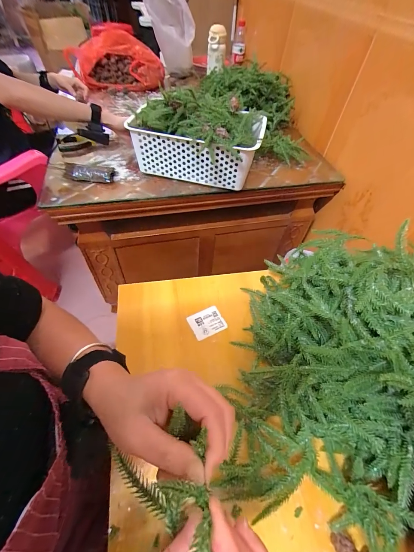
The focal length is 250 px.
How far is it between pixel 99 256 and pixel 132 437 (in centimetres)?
65.6

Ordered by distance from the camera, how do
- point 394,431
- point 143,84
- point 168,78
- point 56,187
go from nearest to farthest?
1. point 394,431
2. point 56,187
3. point 143,84
4. point 168,78

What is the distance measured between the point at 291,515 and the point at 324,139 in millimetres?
1111

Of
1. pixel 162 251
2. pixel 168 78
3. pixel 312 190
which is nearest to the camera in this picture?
pixel 312 190

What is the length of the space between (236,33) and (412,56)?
119.5cm

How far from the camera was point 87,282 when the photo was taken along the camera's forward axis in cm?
125.1

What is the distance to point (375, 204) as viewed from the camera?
642mm

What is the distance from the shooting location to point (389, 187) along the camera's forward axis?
60.9 cm

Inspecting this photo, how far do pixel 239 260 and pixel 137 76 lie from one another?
3.022ft

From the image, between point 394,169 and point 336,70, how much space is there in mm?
485

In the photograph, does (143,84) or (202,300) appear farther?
(143,84)

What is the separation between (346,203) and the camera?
0.719m

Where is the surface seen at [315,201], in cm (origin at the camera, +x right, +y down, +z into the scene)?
(34.0, -23.4, 79.0)

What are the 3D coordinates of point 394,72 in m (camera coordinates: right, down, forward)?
(0.415, -0.450, 0.554)

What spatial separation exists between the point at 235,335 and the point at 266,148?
0.598m

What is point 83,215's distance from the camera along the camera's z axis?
60.3 cm

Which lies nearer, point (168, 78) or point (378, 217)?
point (378, 217)

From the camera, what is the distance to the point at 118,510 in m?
0.288

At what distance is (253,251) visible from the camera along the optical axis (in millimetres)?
889

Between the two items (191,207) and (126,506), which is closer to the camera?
(126,506)

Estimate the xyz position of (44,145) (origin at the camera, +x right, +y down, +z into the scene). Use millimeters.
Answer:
(-673, -543, 1041)

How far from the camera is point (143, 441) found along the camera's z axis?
0.168 metres

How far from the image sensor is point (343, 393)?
314 millimetres
